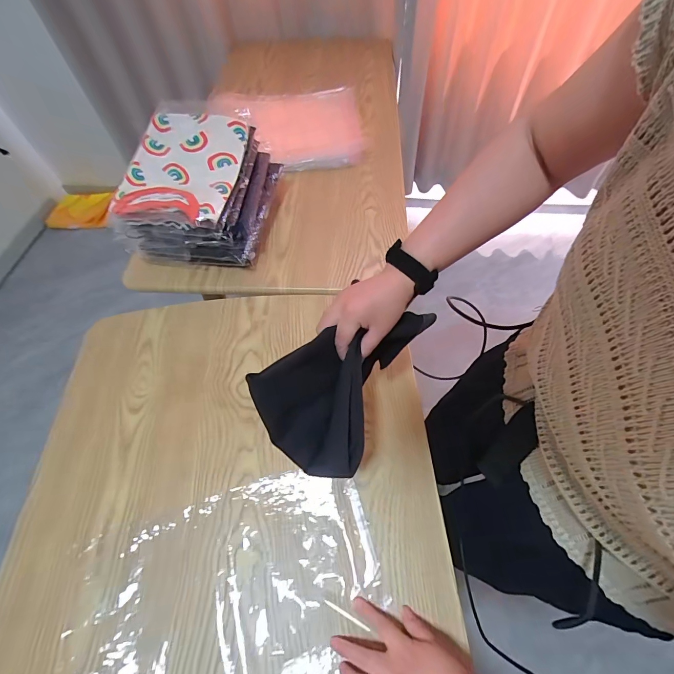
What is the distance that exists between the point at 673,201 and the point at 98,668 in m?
0.665

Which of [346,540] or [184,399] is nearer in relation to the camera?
[346,540]

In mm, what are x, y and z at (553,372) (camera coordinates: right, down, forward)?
(174, 28, 276)

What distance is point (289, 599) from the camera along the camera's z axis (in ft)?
1.395

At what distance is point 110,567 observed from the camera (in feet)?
1.463

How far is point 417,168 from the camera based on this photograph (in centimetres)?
161.6

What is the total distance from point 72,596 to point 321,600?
1.020 feet

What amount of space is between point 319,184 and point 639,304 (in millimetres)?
758

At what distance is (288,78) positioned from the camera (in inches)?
43.85

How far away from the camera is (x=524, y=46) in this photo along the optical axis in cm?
132.9

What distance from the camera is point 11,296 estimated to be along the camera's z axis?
1482 mm

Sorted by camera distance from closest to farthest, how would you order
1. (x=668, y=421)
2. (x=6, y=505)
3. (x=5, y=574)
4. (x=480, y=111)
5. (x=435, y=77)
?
(x=668, y=421)
(x=5, y=574)
(x=6, y=505)
(x=435, y=77)
(x=480, y=111)

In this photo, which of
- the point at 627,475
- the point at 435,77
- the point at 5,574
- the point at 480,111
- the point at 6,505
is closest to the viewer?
the point at 627,475

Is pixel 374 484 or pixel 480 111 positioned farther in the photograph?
pixel 480 111

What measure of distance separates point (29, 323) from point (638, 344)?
77.88 inches

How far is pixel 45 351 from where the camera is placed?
4.846 feet

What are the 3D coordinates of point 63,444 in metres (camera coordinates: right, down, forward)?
(-0.420, 0.165, 0.527)

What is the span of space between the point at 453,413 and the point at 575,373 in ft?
1.206

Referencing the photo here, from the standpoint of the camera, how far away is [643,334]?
7.27 inches

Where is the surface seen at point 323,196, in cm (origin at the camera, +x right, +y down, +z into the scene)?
(-3.3, -34.2, 83.4)

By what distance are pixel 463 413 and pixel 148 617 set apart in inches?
20.29

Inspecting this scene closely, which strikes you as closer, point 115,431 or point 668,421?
point 668,421

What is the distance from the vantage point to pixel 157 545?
463mm
